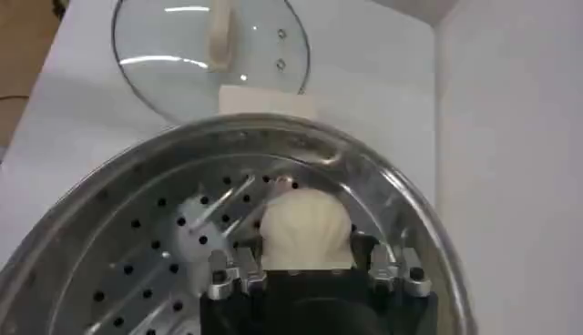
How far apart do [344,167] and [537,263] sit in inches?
11.19

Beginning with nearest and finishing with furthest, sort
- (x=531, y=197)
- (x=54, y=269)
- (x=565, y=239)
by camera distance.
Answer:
(x=54, y=269) < (x=565, y=239) < (x=531, y=197)

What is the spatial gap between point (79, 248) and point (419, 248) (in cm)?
25.3

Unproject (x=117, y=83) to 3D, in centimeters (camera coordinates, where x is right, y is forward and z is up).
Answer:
(-23.8, 39.7, 11.9)

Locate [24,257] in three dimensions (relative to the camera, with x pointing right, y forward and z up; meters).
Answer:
(-0.133, 0.145, -0.042)

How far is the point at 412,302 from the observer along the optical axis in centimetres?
12.0

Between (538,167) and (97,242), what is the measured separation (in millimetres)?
471

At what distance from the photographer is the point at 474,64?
0.484 meters

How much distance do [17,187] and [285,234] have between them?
0.347 m

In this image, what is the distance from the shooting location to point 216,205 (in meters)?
0.249

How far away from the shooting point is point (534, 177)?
14.28 inches

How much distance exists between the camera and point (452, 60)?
53.3 centimetres

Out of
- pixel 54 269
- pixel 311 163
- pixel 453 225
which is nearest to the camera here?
pixel 54 269

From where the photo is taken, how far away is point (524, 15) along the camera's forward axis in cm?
41.3

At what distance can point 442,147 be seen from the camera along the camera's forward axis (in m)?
0.519

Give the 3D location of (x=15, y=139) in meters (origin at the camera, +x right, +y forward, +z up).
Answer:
(-0.331, 0.350, 0.038)

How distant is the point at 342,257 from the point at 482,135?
0.377m

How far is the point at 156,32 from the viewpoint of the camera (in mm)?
426

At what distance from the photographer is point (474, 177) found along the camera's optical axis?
1.470 feet

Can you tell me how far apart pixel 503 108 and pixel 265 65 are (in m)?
0.354

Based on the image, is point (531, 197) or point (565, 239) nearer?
point (565, 239)

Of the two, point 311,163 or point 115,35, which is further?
point 115,35
